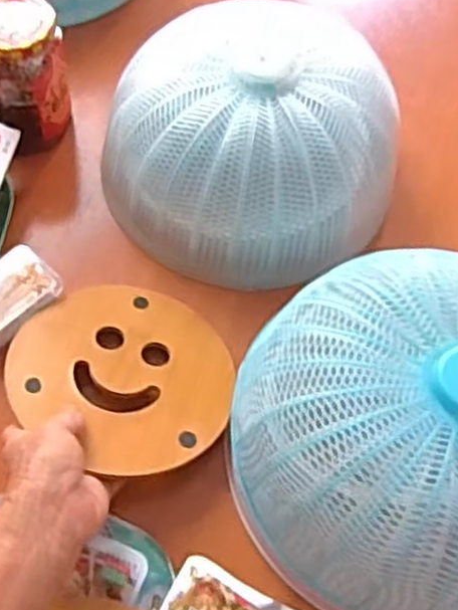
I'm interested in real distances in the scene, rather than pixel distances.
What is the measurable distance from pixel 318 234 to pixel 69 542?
0.974ft

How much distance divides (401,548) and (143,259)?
0.985 feet

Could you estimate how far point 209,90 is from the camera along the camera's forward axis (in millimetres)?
564

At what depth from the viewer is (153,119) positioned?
567 mm

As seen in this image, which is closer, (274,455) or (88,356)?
(274,455)

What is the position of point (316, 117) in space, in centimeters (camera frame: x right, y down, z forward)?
(6.2, -13.7, 56.7)

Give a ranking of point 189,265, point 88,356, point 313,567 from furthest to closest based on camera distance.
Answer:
point 189,265
point 88,356
point 313,567

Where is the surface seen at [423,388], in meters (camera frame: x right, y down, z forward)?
(0.108, 0.047, 0.454)

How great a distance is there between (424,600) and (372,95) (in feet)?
1.18

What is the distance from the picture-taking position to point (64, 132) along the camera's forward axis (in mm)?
665

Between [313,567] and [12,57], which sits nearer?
[313,567]

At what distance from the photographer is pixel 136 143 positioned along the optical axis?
22.79 inches

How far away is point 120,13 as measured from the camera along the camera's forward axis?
0.77 metres

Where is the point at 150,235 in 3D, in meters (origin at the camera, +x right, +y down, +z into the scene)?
(-0.064, -0.055, 0.600)

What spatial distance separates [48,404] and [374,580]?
232mm

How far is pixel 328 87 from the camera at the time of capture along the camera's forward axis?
22.84 inches

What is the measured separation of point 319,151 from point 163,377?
19.8 cm

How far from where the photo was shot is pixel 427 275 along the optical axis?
19.85 inches

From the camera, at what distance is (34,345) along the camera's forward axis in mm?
541

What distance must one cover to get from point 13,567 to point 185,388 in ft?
0.64

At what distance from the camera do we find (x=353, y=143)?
58.4 centimetres

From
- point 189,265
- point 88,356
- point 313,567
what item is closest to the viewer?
point 313,567
